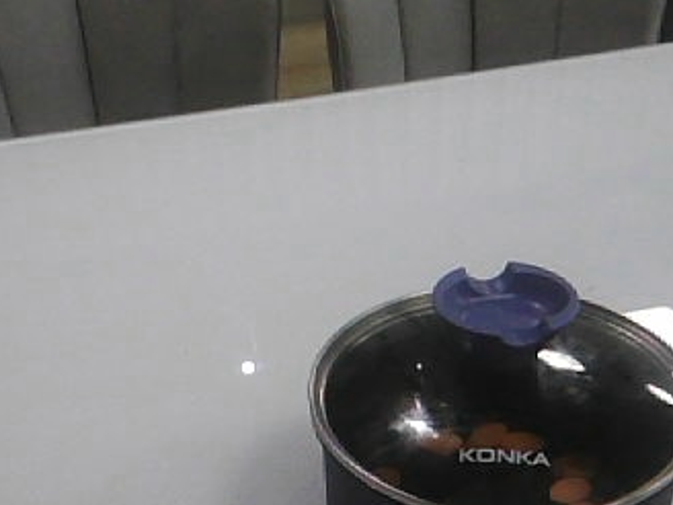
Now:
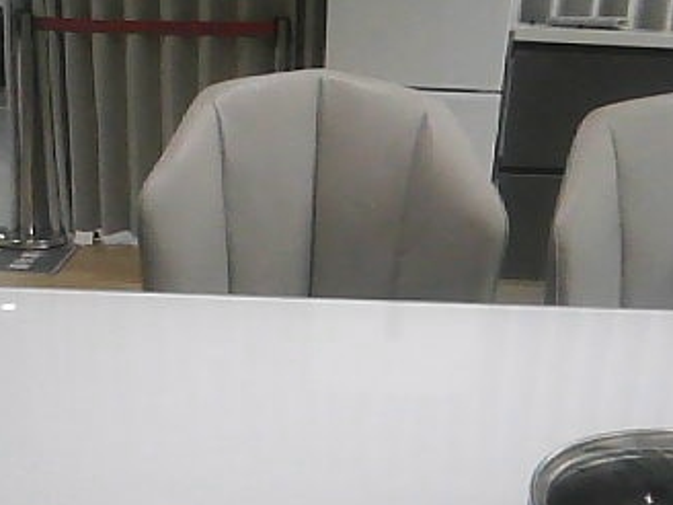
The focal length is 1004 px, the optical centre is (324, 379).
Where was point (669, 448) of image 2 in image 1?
[425, 310]
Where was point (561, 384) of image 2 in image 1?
[345, 191]
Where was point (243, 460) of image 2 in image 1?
[56, 348]
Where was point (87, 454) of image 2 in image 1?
out of view
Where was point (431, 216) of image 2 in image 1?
out of view
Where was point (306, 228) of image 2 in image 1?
[71, 13]
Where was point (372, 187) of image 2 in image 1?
out of view
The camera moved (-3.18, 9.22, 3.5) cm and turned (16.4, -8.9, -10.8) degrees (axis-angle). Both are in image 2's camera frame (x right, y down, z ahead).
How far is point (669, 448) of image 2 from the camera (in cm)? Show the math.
Same point in image 1: (425, 310)
Lens distortion: small
With the camera's turn undone = (425, 310) rotated by (-16.4, 8.9, 10.8) degrees = (575, 639)
Disparity in y = 639 - 448 = 191 px
Pixels from centre = 639 - 379 = 260 px
Depth = (focal length × move down - pixels from centre × move ahead) / disparity = (1004 × 9.22 - 260 × 3.5) / 191 = (9256.88 - 910) / 191 = 8346.88 / 191 = 43.7 cm
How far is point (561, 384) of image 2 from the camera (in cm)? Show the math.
Same point in image 1: (345, 191)
Lens distortion: small
With the camera's turn undone = (345, 191) rotated by (-16.4, 8.9, 10.8) degrees = (510, 501)
Disparity in y = 501 - 384 = 117 px
Pixels from centre = 501 - 379 = 122 px
Depth = (focal length × move down - pixels from centre × move ahead) / disparity = (1004 × 9.22 - 122 × 3.5) / 117 = (9256.88 - 427) / 117 = 8829.88 / 117 = 75.5 cm
